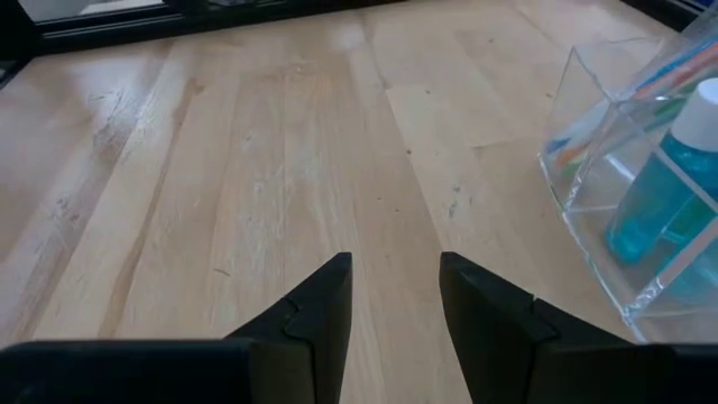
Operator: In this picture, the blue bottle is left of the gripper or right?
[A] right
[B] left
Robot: [A] right
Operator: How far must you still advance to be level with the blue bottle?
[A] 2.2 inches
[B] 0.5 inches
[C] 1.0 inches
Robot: [A] 2.2 inches
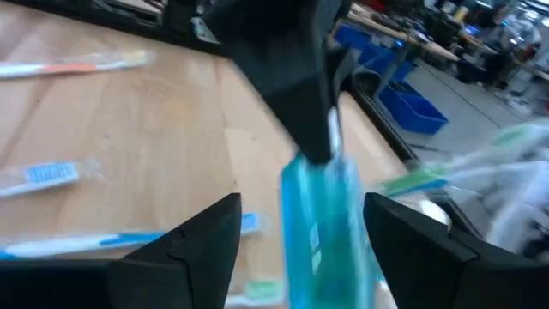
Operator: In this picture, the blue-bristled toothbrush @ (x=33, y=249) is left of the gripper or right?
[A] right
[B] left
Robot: [B] left
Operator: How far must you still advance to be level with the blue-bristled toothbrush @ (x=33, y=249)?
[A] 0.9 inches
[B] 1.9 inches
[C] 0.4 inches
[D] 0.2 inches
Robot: [B] 1.9 inches
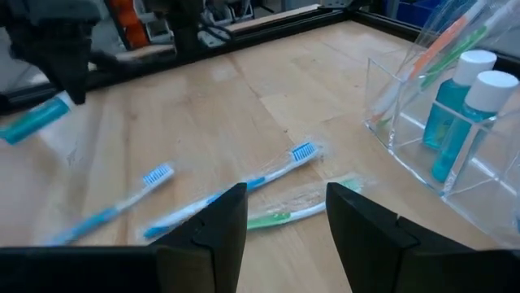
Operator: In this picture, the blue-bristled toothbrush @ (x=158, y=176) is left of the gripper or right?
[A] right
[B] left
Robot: [B] left
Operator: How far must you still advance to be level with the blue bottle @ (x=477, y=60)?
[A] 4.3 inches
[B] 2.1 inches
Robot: [A] 4.3 inches
